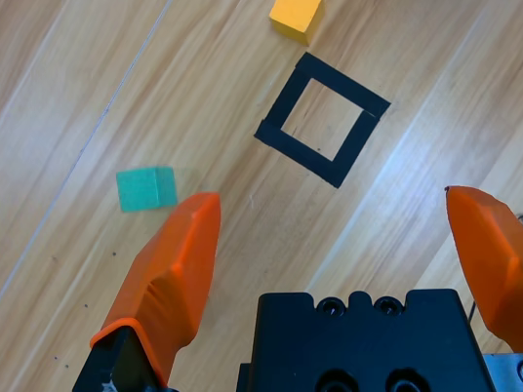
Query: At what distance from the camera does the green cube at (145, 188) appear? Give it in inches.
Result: 14.5
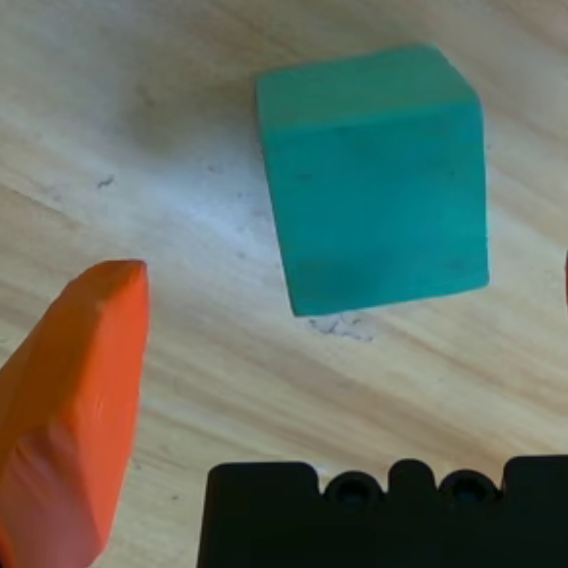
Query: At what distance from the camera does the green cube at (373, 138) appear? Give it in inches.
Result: 5.4
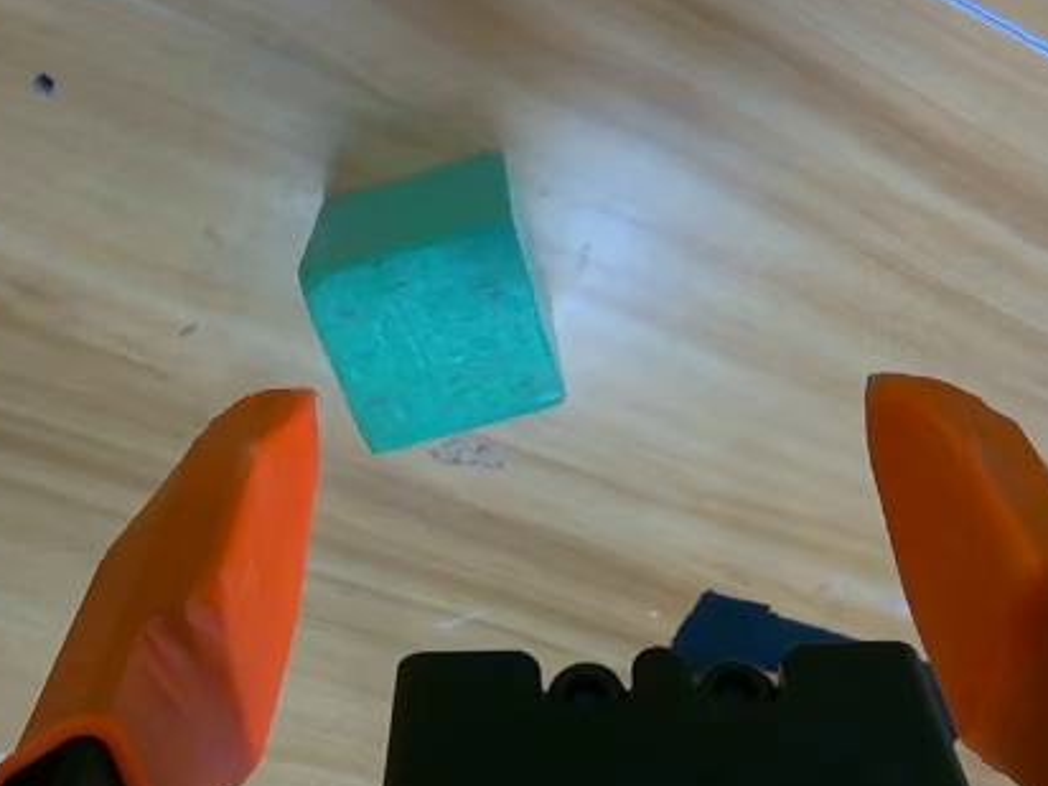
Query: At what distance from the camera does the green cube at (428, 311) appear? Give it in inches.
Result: 7.1
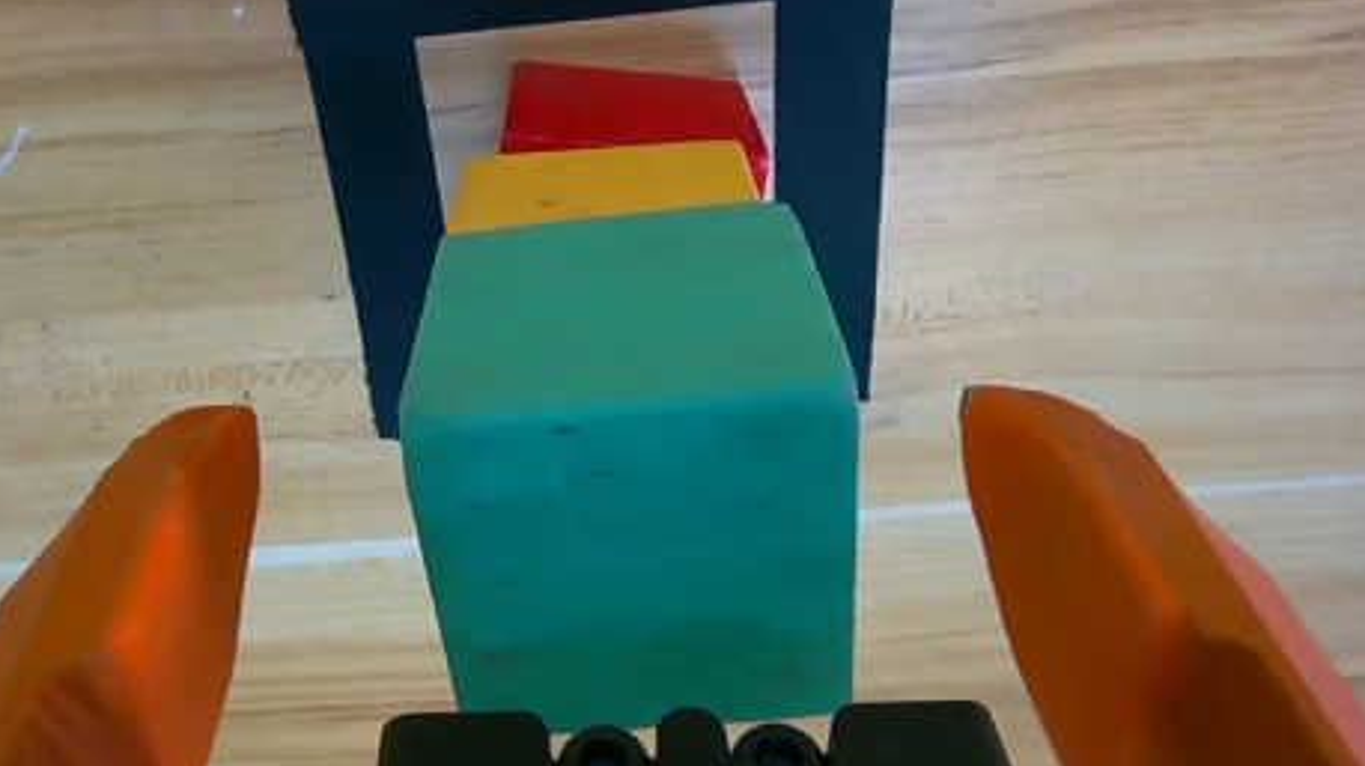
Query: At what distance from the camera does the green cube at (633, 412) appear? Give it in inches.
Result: 4.3
